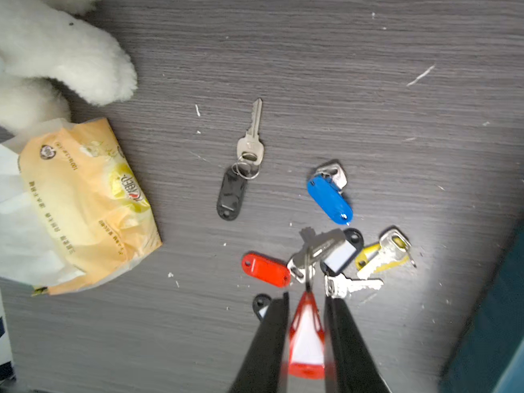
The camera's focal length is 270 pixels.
Current distance from fingertips to the red-tagged key at pixel (261, 268), in millimetres? Tell me briefly. Answer: Around 167 mm, I'd say.
